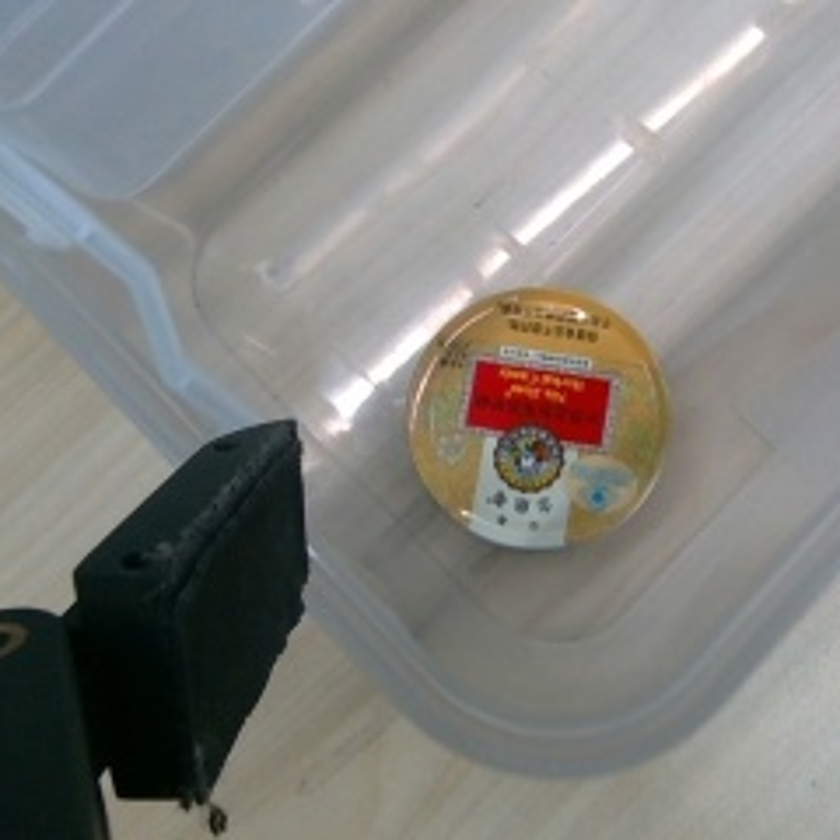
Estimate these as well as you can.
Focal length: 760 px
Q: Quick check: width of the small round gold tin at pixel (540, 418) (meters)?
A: 0.068
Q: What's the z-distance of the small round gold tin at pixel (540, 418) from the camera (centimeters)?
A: 19.9
